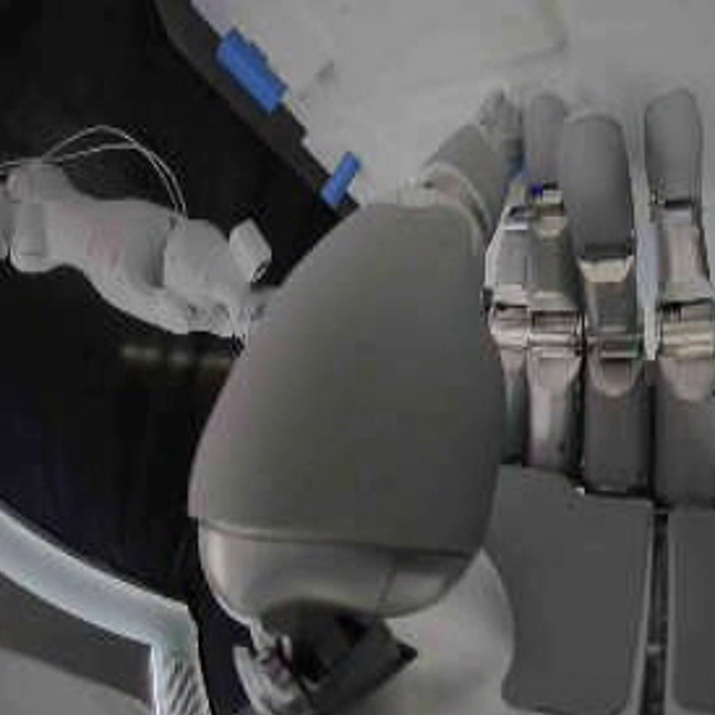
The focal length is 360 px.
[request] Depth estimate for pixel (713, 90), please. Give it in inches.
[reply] 1.8
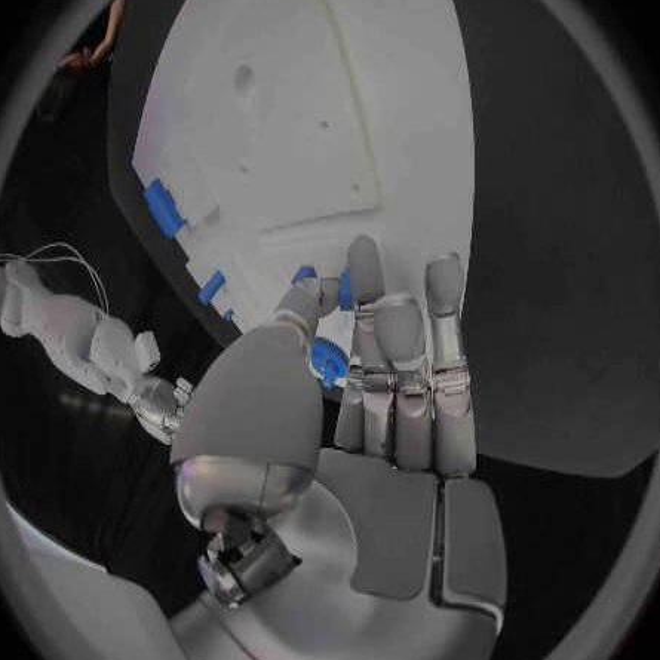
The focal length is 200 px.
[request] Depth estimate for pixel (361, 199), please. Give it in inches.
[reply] 3.9
